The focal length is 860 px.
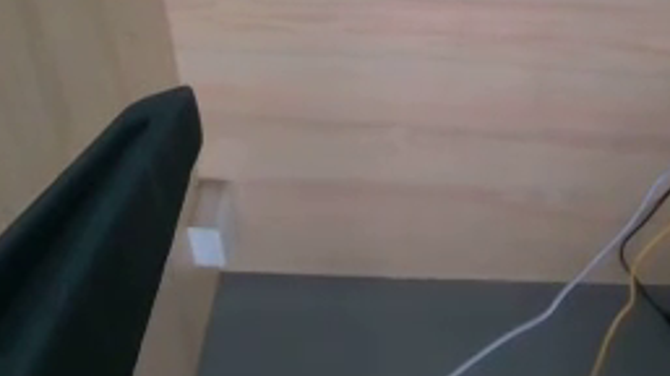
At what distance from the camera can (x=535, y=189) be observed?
1133 mm

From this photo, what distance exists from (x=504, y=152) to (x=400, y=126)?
0.139m

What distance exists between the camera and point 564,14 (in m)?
0.916

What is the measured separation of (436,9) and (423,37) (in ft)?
0.142

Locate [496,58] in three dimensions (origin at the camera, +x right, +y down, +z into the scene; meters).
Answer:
(0.188, -0.147, 0.970)

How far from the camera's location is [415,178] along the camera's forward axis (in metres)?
1.139

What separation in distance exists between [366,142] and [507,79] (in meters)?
0.201

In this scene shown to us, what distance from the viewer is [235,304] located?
4.290ft

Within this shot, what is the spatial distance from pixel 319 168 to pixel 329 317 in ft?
0.856

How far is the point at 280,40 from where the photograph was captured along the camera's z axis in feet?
3.208

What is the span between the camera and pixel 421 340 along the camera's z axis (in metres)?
1.253

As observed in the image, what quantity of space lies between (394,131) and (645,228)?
0.396m

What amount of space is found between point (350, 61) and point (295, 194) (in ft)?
0.823

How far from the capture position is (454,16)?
93.4cm

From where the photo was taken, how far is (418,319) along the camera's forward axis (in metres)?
1.270

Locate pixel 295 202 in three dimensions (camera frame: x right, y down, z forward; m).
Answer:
(-0.045, 0.019, 1.190)

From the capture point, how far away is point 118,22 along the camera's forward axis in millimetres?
814

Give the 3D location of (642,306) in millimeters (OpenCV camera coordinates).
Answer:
(465, 180, 1255)
